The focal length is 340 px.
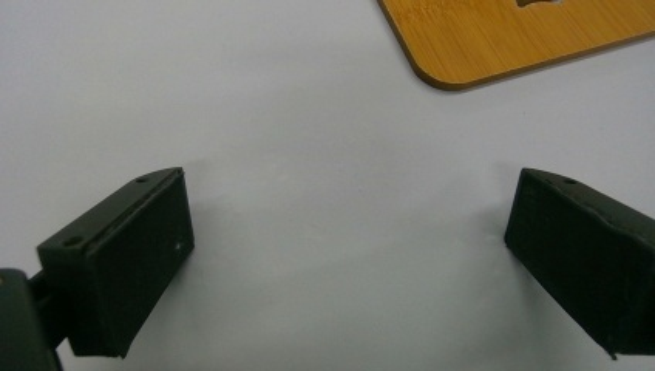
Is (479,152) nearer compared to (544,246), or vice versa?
(544,246)

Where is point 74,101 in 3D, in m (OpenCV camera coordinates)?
(-0.090, -0.030, 0.118)

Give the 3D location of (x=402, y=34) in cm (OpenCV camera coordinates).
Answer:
(2.7, -5.5, 12.1)

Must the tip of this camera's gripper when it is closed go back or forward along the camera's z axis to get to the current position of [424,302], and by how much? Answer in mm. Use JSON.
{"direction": "back", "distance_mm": 18}

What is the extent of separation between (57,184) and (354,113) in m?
0.099

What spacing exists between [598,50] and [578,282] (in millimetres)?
98

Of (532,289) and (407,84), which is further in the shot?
(407,84)

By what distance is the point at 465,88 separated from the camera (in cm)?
11.6

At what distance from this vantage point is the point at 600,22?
0.122 meters

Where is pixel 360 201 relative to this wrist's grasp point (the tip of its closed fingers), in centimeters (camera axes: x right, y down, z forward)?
(0.0, 0.3, -0.8)

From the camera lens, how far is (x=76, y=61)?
0.124 m

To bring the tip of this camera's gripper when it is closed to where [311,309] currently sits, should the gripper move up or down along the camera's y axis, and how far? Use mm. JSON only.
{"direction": "down", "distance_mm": 33}

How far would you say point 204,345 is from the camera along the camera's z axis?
9.1 centimetres

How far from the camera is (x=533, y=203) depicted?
0.259 ft

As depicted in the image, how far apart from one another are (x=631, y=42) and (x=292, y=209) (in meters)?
0.137

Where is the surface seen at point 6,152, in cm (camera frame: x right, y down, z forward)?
(-10.8, -1.1, 11.2)

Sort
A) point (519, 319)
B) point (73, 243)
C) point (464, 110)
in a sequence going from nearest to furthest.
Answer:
point (73, 243) → point (519, 319) → point (464, 110)

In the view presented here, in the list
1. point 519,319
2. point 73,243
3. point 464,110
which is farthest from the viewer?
point 464,110

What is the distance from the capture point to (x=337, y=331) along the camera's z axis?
92 mm

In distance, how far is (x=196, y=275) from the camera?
0.097 meters

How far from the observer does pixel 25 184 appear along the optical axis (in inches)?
4.24

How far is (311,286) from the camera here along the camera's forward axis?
0.314 ft

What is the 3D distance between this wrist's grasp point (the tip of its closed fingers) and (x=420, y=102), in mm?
38

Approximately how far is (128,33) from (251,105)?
0.060 metres

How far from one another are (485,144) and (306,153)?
0.059 metres

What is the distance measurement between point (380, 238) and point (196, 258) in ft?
0.179
